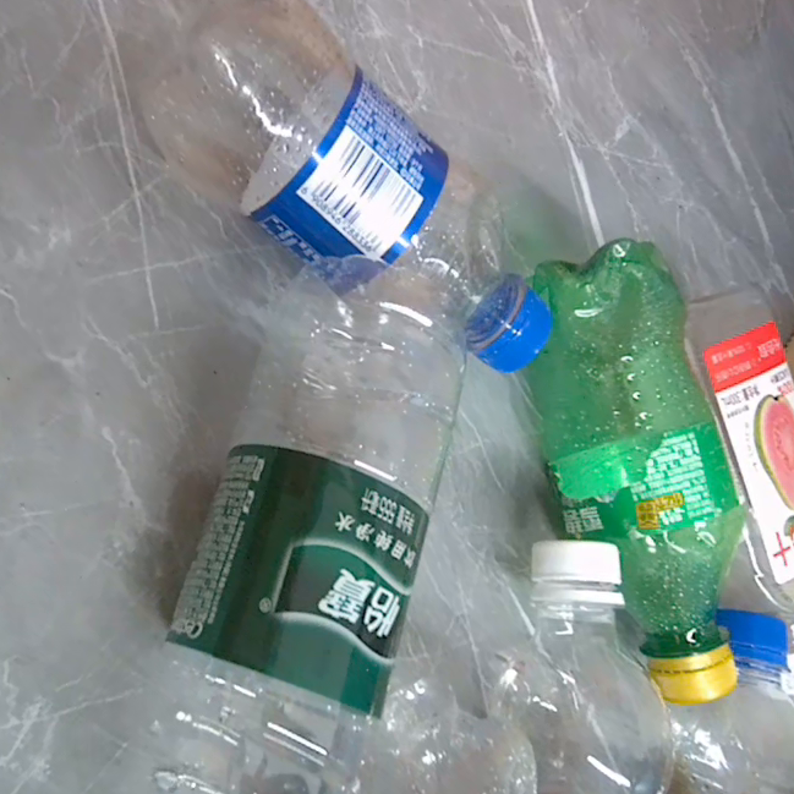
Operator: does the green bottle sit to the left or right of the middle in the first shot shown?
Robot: right
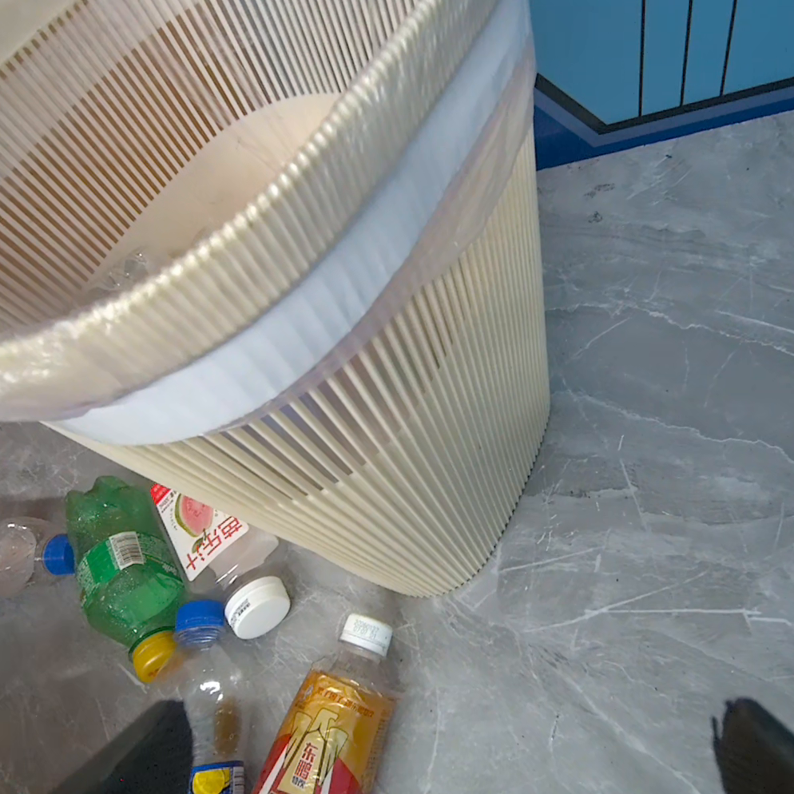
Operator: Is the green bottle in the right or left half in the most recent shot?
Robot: left
